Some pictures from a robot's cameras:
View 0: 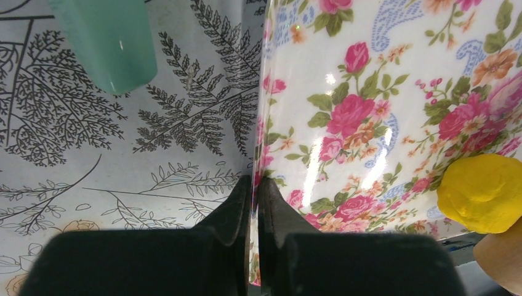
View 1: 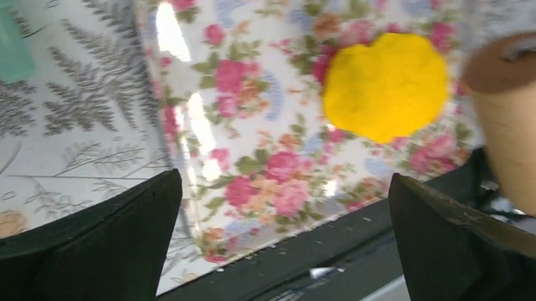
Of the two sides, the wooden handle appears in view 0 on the right.
